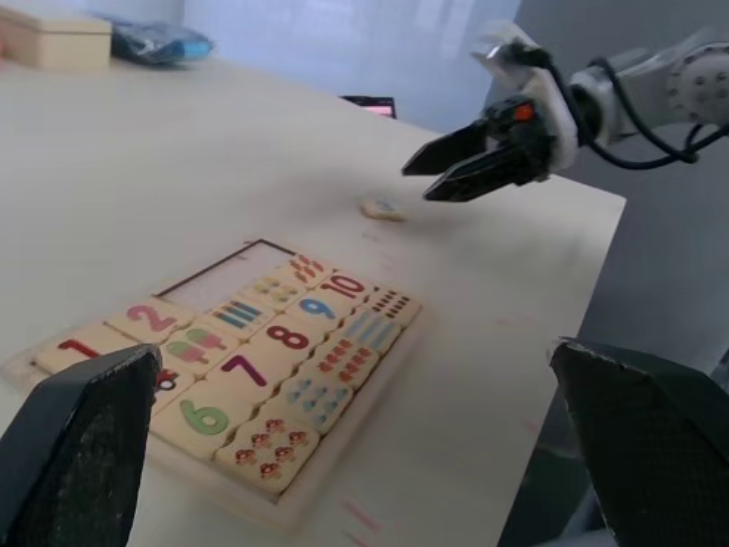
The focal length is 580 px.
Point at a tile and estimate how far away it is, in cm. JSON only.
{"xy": [90, 341], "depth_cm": 25.0}
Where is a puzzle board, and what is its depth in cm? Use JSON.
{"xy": [281, 344], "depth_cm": 27.7}
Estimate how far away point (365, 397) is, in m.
0.26
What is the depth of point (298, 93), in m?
0.86
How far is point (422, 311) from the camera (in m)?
0.35
